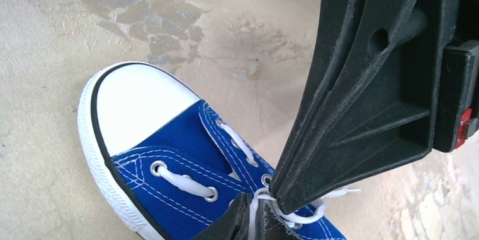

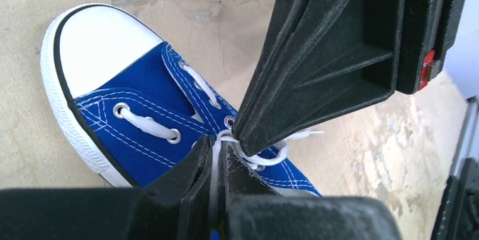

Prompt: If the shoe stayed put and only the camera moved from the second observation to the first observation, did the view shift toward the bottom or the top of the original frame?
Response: The top

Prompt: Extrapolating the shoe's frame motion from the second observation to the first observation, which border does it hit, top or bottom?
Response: Bottom

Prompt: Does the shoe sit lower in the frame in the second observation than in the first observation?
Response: No

